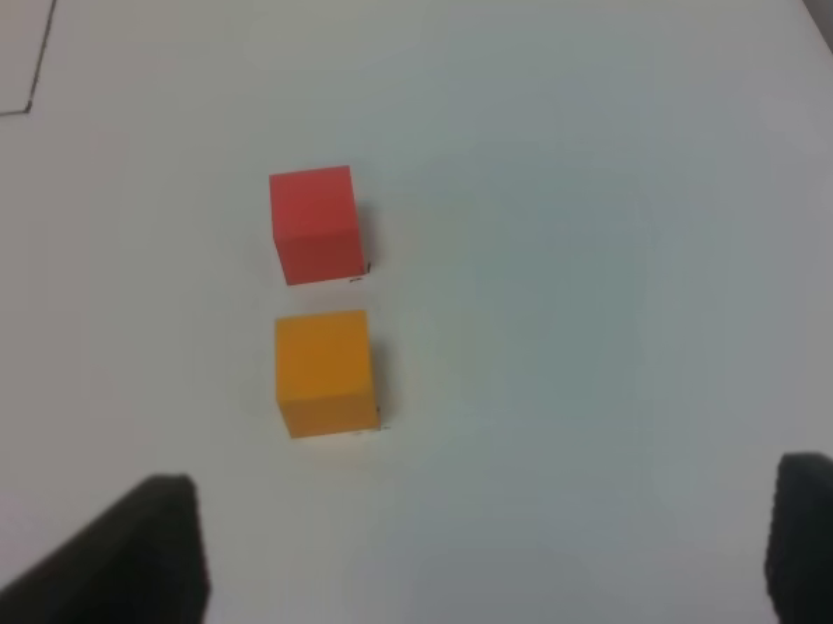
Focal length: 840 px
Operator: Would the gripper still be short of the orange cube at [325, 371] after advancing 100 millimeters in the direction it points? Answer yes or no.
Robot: yes
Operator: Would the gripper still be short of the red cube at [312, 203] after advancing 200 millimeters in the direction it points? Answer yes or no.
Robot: yes
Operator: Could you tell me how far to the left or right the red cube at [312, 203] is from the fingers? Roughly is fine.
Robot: It's 0.07 meters to the left.
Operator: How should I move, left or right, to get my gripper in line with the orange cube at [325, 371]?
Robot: Left for the orange cube at [325, 371].
